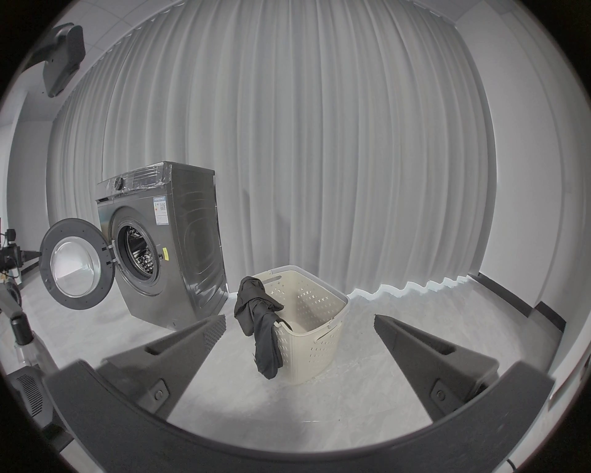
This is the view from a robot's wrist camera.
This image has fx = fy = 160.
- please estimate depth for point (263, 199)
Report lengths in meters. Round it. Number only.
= 0.90
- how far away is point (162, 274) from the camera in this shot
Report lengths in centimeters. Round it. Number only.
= 57
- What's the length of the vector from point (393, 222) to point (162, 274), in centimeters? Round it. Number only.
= 126
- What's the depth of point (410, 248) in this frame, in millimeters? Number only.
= 934
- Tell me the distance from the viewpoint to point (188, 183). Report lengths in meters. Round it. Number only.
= 0.60
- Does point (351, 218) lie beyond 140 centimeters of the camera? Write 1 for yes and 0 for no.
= 0
